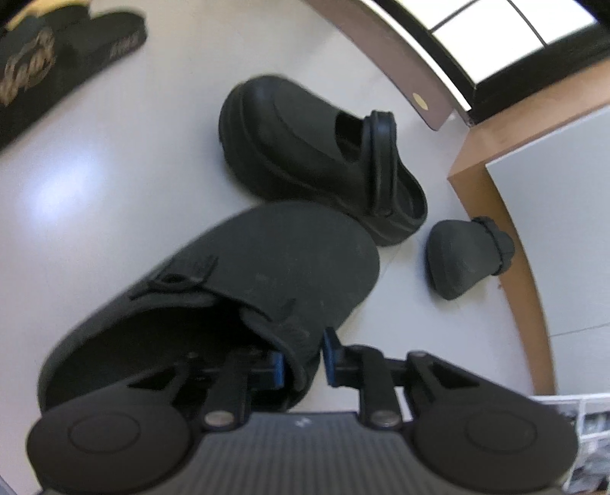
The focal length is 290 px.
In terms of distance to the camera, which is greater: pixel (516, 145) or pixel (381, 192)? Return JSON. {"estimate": "pixel (516, 145)"}
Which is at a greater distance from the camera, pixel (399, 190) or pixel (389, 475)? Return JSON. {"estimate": "pixel (399, 190)"}
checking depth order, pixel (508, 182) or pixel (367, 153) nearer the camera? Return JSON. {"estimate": "pixel (367, 153)"}
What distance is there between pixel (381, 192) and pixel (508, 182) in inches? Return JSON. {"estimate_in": 14.2}
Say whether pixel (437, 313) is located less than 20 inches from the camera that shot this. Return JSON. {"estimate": true}
